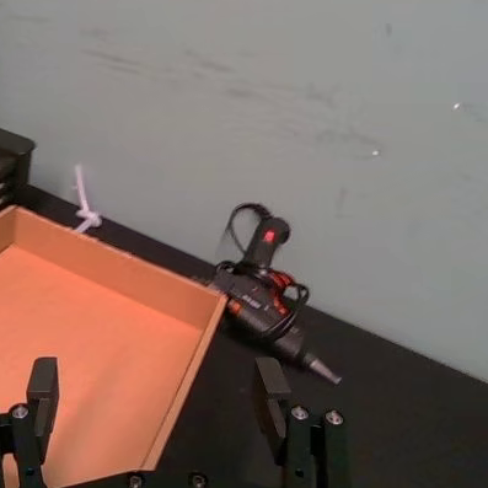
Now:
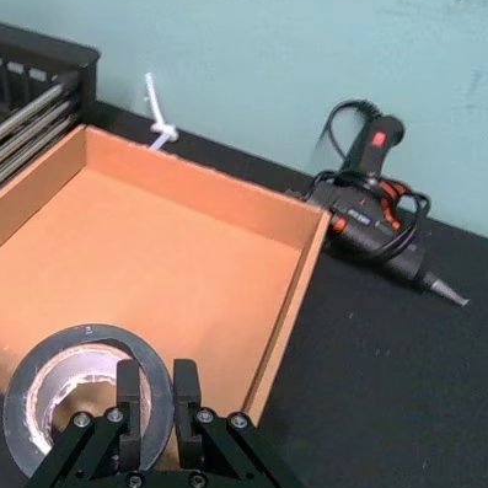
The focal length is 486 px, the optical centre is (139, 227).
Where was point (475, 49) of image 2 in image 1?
[340, 171]
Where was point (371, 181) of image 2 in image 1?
[262, 271]
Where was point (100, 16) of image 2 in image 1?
[39, 112]
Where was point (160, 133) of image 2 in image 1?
[84, 218]
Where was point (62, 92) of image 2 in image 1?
out of view
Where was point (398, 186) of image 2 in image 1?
[284, 277]
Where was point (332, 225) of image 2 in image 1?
[229, 308]
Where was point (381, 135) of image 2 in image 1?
[271, 234]
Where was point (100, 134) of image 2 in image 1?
[29, 215]
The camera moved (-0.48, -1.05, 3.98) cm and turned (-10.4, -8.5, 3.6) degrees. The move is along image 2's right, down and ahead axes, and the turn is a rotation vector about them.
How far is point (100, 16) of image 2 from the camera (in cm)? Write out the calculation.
In image 1: (39, 112)
Lens distortion: small
Corrected for the turn = (39, 112) rotated by (10.4, 8.5, -3.6) degrees = (99, 22)
Parallax in y = 22 - 16 = 6 px, too small to triangulate
Estimated depth ≈ 45.1 cm
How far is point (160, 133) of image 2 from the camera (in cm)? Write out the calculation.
In image 1: (84, 218)
Lens distortion: small
Corrected for the turn = (84, 218) rotated by (10.4, 8.5, -3.6) degrees = (153, 130)
Parallax in x = 153 - 160 = -7 px, too small to triangulate
Estimated depth ≈ 45.7 cm
